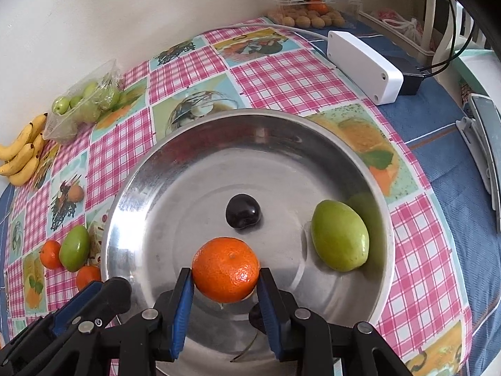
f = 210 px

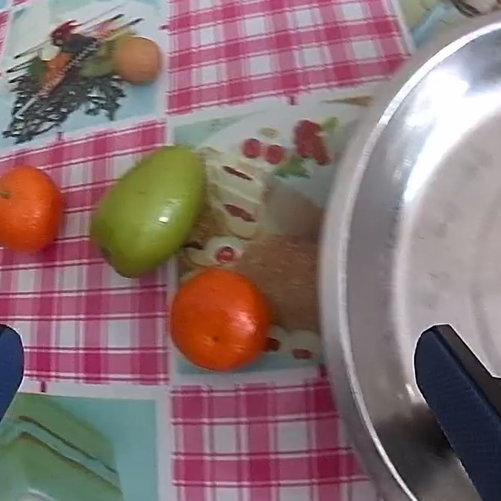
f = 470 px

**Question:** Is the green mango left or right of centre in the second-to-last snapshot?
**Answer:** left

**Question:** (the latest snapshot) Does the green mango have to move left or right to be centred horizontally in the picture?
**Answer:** right

